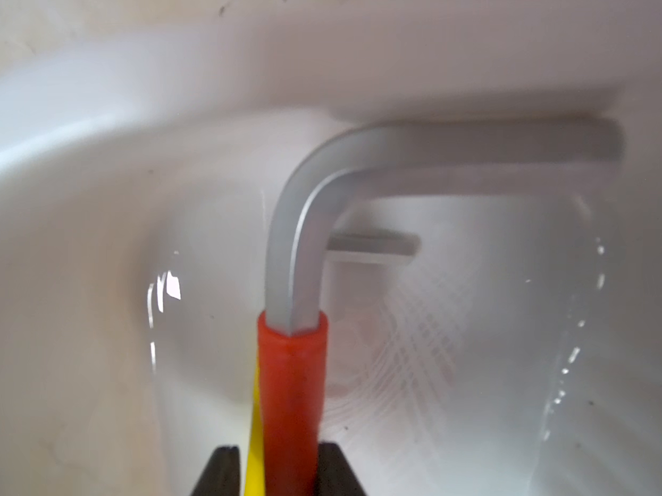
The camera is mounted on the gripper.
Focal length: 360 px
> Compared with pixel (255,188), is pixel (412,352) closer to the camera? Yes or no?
no
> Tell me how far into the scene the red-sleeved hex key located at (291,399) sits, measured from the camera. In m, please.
The red-sleeved hex key located at (291,399) lies at roughly 0.072 meters from the camera.
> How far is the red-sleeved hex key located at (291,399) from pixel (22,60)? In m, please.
Between the red-sleeved hex key located at (291,399) and pixel (22,60), the distance is 0.094 meters.
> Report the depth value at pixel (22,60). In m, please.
In camera coordinates, pixel (22,60) has a depth of 0.074 meters.
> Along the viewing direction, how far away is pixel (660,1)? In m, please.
Pixel (660,1) appears at a camera distance of 0.101 meters.
